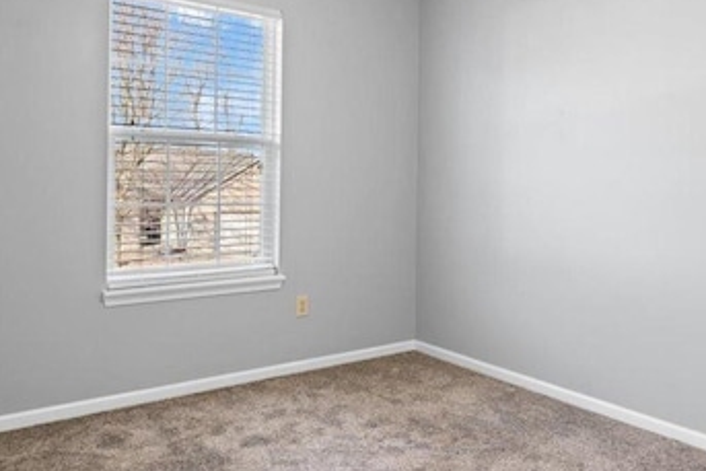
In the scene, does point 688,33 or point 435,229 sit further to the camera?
point 435,229

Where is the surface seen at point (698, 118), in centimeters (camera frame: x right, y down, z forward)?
(149, -50, 280)

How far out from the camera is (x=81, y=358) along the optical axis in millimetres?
3385

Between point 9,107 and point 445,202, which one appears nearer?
point 9,107

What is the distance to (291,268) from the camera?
157 inches

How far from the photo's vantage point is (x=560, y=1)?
3.39 m

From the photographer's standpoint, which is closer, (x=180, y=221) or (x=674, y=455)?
(x=674, y=455)

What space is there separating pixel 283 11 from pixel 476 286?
1.92 metres

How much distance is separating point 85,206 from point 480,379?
7.25 ft

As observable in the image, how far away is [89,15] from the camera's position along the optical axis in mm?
3236

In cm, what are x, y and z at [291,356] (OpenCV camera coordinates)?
(-33, 67, 404)

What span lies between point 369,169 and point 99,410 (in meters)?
1.91

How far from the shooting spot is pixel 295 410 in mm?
3427

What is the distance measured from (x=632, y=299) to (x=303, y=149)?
1.95 m

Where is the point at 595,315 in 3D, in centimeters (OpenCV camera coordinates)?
(119, 39, 333)

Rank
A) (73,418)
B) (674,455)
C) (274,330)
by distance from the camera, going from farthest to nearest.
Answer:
(274,330) > (73,418) > (674,455)

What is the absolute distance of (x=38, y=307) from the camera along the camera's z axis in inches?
128

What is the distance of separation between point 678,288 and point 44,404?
284 centimetres

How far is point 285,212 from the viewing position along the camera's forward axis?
3.93 metres

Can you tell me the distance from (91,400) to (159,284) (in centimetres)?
58

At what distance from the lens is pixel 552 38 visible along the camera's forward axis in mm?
3454

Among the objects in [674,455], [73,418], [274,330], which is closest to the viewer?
[674,455]

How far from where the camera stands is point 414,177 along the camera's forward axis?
4421 mm
